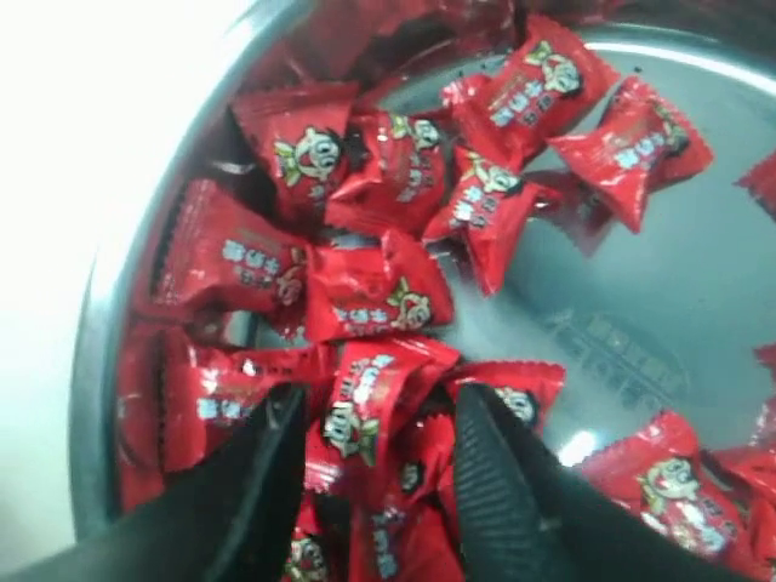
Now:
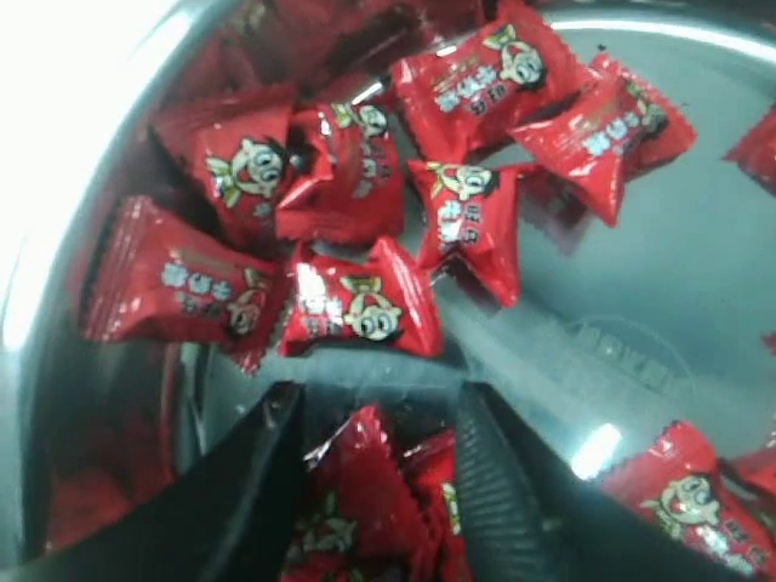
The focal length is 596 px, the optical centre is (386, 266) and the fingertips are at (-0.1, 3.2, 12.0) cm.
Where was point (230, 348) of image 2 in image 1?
[276, 317]
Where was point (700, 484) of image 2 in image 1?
[682, 465]
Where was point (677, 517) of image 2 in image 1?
[660, 492]
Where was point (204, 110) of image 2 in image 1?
[277, 99]
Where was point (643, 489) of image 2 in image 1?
[631, 467]
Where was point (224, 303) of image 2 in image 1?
[274, 277]
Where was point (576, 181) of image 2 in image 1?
[606, 190]
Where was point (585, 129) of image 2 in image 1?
[616, 144]
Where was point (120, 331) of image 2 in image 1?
[186, 298]
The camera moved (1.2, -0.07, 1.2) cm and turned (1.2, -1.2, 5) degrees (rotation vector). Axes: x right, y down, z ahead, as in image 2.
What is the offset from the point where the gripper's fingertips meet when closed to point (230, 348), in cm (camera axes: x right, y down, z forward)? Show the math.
Same point in image 1: (276, 317)
Lens distortion: small
Corrected for the turn = (276, 317) rotated by (-1.2, 1.2, -5) degrees = (294, 338)
Shift in x = 294 − 230 = 64 px
Pixels from centre = 294 − 386 = -92 px
Depth = (focal length × move right − pixels from centre × move ahead) / shift = (596 × 1.2 − (-92) × 1.2) / 64 = (715.2 − (-110.4)) / 64 = 825.6 / 64 = 12.9 cm
Right of the camera = (x − centre x) × depth / focal length = (230 − 386) × 12.9 / 596 = -3.4 cm
Down from the camera = (y − centre y) × depth / focal length = (348 − 266) × 12.9 / 596 = 1.8 cm
Offset = (right, down, depth) − fingertips = (-3.4, 1.8, 12.9) − (-0.1, 3.2, 12.0) = (-3.3, -1.4, 0.9) cm
Between the fingers? maybe
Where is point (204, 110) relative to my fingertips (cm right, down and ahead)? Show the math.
Same point in image 1: (277, 99)
Lens distortion: small
Corrected for the turn = (277, 99) rotated by (-1.2, 1.2, -5) degrees = (277, 122)
Shift in x = 277 − 204 = 73 px
Pixels from centre = 277 − 386 = -109 px
Depth = (focal length × move right − pixels from centre × move ahead) / shift = (596 × 1.2 − (-109) × 1.2) / 73 = (715.2 − (-130.8)) / 73 = 846 / 73 = 11.6 cm
Right of the camera = (x − centre x) × depth / focal length = (204 − 386) × 11.6 / 596 = -3.5 cm
Down from the camera = (y − centre y) × depth / focal length = (110 − 266) × 11.6 / 596 = -3.0 cm
Offset = (right, down, depth) − fingertips = (-3.5, -3.0, 11.6) − (-0.1, 3.2, 12.0) = (-3.4, -6.2, -0.4) cm
Between the fingers? no
